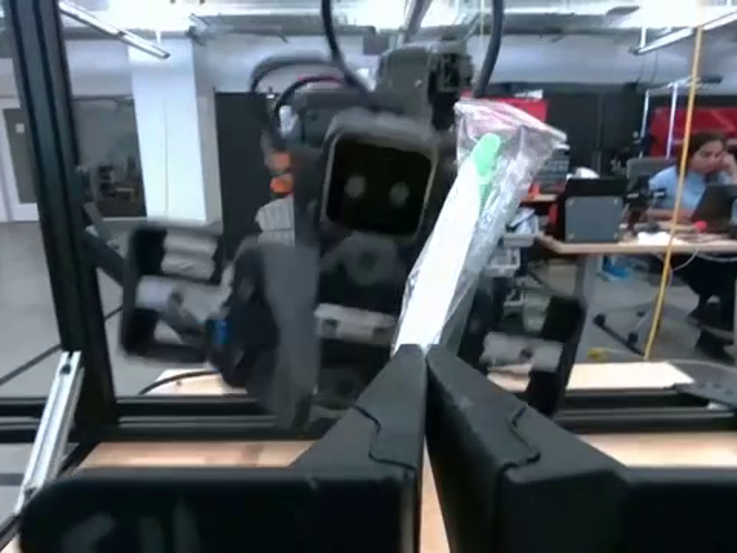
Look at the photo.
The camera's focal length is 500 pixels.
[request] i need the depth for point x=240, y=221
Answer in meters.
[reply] The range from the camera to point x=240, y=221 is 4.41 meters.
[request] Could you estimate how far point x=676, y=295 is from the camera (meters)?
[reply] The depth of point x=676, y=295 is 3.19 meters.
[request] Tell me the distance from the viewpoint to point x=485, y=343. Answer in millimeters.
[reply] In this image, the depth of point x=485, y=343 is roughly 199 millimeters.
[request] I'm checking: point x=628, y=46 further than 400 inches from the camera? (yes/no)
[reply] No
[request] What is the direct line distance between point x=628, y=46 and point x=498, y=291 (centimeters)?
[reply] The straight-line distance between point x=628, y=46 and point x=498, y=291 is 540 centimeters.
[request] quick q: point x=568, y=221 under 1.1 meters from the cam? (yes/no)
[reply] No
